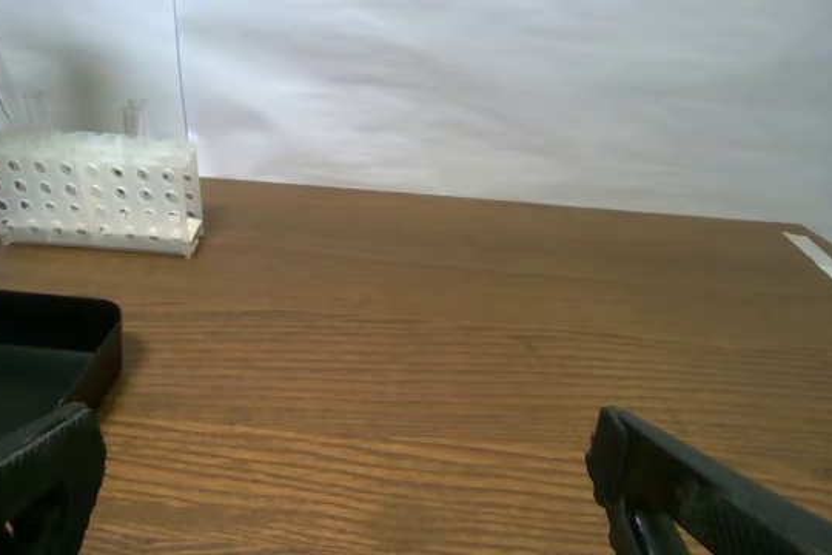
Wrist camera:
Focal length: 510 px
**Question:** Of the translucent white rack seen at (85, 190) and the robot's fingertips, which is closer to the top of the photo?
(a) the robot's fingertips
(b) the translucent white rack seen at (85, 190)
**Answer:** (b) the translucent white rack seen at (85, 190)

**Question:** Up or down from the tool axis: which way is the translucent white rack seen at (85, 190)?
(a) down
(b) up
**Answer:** (a) down

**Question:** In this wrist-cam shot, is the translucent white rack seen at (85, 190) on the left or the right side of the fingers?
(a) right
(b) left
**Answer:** (b) left

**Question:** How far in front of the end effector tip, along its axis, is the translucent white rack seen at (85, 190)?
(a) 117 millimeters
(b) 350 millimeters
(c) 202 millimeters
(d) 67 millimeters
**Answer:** (b) 350 millimeters

